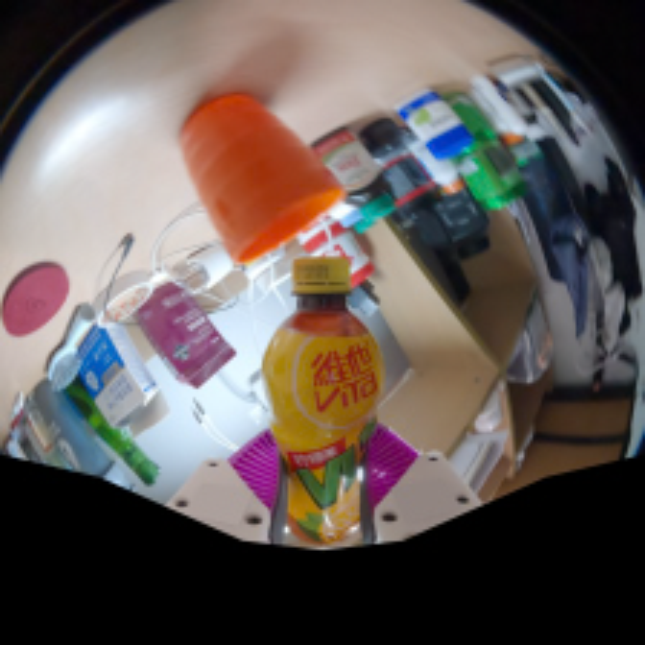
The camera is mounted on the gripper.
What's the depth to pixel [263, 165]?
1. 142 millimeters
2. 93 millimeters
3. 331 millimeters
4. 217 millimeters
Answer: 2
Is pixel [154, 439] further away from the camera than pixel [205, 370]?
1. No
2. Yes
Answer: 2
the depth at pixel [214, 148]?
1. 57 millimeters
2. 94 millimeters
3. 34 millimeters
Answer: 2
Can you tell how far pixel [266, 156] is from the camera?
1. 94 millimeters
2. 67 millimeters
Answer: 1
What is the Euclidean distance between pixel [154, 439] and pixel [220, 145]?
1. 647 millimeters
2. 2637 millimeters
3. 1306 millimeters
4. 321 millimeters
Answer: 1
quick check: pixel [476, 240] or pixel [220, 145] closer to cam?
1. pixel [220, 145]
2. pixel [476, 240]
Answer: 1
what is distance between pixel [263, 165] and pixel [266, 156]
I need it in millimeters.
Answer: 6 millimeters
Work out how far pixel [214, 148] is from pixel [476, 240].
1. 580 millimeters
2. 1010 millimeters
Answer: 1
